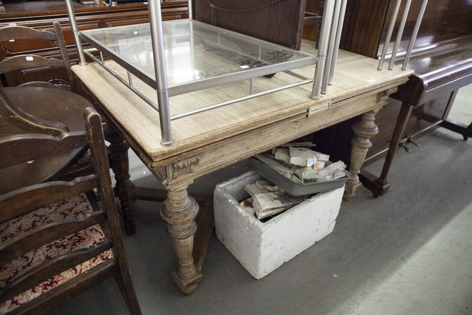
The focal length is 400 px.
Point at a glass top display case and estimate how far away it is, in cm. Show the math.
Pixel: (195, 53)
Edge pixels: (81, 38), (314, 63)
Apparent span = √((314 - 81)² + (63 - 38)²) = 234 px
True span ≈ 94.0 cm
Depth = focal length × true span / apparent span = 400 × 94.0 / 234 = 160.7 cm
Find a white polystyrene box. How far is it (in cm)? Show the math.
Pixel: (273, 232)
Edge pixels: (215, 227), (333, 224)
Apparent span = √((333 - 215)² + (227 - 224)²) = 118 px
True span ≈ 59.0 cm
Depth = focal length × true span / apparent span = 400 × 59.0 / 118 = 200.0 cm
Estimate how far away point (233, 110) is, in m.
1.54
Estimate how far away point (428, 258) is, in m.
2.15
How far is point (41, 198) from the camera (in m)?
1.15
